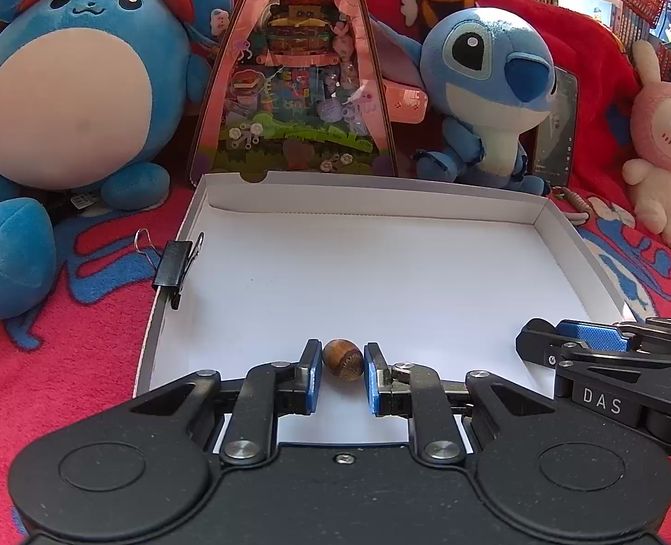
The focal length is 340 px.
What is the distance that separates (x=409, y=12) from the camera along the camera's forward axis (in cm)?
27.0

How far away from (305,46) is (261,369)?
23.1cm

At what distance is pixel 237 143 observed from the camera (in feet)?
0.842

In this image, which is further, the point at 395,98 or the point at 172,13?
the point at 395,98

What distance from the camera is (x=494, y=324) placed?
20.2cm

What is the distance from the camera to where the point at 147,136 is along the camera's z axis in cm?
21.3

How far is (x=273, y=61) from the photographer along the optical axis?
223mm

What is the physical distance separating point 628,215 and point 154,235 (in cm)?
55.8

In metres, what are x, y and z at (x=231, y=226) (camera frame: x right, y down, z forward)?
(-0.074, -0.032, 0.234)

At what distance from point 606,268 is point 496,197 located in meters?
0.144

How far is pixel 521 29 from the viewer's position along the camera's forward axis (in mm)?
201

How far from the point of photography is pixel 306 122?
25.6 cm

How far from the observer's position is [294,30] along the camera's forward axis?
207 mm

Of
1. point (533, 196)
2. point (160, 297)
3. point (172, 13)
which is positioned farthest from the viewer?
point (533, 196)

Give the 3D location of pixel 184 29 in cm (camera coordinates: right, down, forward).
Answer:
(-12.0, -19.0, 19.9)

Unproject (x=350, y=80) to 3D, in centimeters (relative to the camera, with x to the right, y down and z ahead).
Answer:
(1.1, -14.7, 23.4)

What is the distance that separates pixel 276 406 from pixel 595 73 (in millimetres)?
517

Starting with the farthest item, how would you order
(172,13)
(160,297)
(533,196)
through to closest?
1. (533,196)
2. (172,13)
3. (160,297)

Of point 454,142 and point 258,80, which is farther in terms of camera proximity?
point 454,142

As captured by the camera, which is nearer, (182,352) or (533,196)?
(182,352)

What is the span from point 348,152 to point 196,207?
13.3cm

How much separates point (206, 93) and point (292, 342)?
0.191 m

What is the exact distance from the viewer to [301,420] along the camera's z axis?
5.87 inches
